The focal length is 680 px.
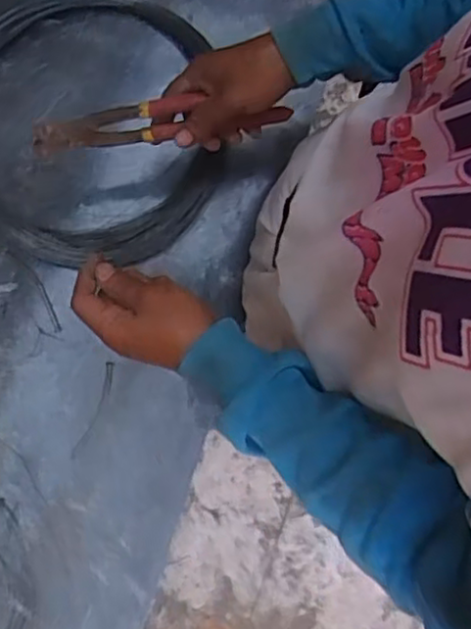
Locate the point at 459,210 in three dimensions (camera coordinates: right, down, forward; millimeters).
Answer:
(98, -47, 304)

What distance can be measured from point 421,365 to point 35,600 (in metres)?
0.496

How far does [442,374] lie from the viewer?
31.4 centimetres

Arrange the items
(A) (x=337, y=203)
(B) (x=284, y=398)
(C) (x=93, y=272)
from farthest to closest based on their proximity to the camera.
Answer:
(C) (x=93, y=272), (B) (x=284, y=398), (A) (x=337, y=203)

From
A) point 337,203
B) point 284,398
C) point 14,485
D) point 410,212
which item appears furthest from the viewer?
point 14,485

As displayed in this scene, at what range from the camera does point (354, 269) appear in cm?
39.7

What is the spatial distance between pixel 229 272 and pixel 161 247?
0.256 feet

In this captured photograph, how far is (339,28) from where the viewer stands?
0.485 meters

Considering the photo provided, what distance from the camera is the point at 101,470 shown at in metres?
0.679

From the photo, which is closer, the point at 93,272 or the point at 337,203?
the point at 337,203

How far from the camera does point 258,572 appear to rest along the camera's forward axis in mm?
1457

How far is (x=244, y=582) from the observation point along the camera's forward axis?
145.3cm

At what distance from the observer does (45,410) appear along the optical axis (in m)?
0.674

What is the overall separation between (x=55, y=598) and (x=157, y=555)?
10.0 cm

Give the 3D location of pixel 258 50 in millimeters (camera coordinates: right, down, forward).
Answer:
(18, -199, 490)

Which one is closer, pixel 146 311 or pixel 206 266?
pixel 146 311

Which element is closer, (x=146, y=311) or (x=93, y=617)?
(x=146, y=311)

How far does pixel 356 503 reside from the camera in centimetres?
46.6

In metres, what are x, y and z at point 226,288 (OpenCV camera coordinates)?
(-0.010, -0.029, 0.696)

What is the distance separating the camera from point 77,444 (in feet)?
2.221

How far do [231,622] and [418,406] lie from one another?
48.67 inches

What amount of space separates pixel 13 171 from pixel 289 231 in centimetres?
34.5

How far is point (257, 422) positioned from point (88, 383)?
254 millimetres
